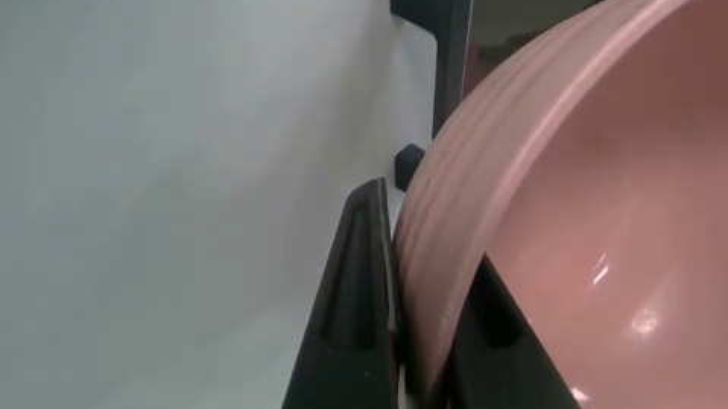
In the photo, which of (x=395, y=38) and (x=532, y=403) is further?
(x=395, y=38)

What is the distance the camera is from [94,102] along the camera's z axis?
9.5 centimetres

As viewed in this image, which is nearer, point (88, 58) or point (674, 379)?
point (88, 58)

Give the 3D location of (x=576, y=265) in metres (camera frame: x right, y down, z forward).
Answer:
(0.066, 0.019, 0.154)

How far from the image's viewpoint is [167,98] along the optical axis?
0.106m

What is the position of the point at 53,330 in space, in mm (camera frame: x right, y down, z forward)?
(-75, 31, 119)

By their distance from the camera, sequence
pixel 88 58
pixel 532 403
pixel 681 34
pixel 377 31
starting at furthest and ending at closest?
pixel 377 31, pixel 681 34, pixel 88 58, pixel 532 403

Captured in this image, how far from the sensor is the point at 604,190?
149 mm

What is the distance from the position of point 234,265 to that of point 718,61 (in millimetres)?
142

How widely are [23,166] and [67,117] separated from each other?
0.012 metres

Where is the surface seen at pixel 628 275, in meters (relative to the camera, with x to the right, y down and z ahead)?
(0.083, 0.023, 0.156)

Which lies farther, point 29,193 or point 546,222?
point 546,222

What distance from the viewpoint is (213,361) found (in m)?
0.183

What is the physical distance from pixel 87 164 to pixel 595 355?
148 mm

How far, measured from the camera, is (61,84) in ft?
0.291

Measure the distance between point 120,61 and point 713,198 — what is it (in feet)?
0.519

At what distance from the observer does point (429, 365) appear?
0.074m

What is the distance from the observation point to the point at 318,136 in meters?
0.153

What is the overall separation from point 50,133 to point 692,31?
13.5 centimetres

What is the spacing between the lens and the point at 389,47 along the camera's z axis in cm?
15.4

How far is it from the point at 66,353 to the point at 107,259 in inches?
1.20

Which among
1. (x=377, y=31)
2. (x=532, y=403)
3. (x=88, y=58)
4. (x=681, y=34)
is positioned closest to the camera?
(x=532, y=403)

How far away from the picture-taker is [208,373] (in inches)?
7.31
